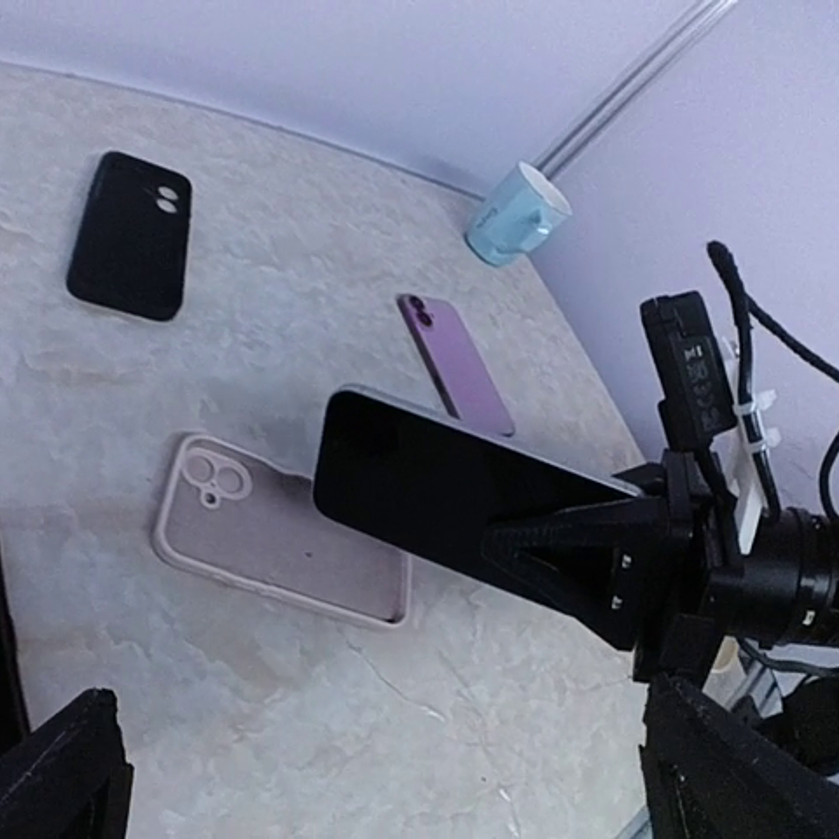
The lateral correction needed for the pink phone case located at (x=240, y=523) is to the left.
Depth-wise, along the approach, the pink phone case located at (x=240, y=523) lies in front of the fingers by 8.1 inches.
